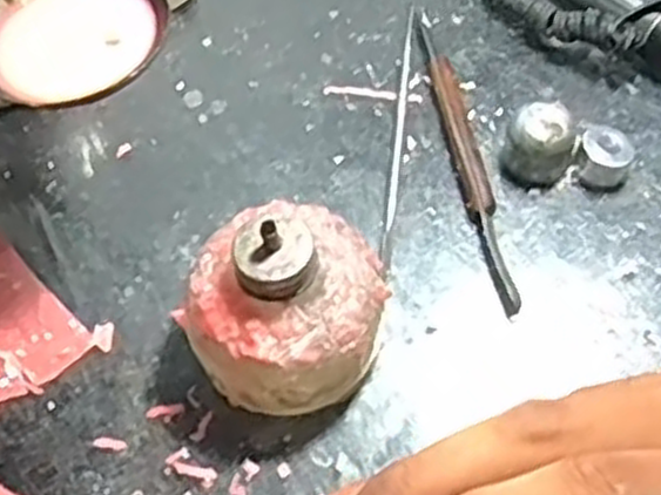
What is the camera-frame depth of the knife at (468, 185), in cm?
43.0
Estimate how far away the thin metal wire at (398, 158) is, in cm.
44.5
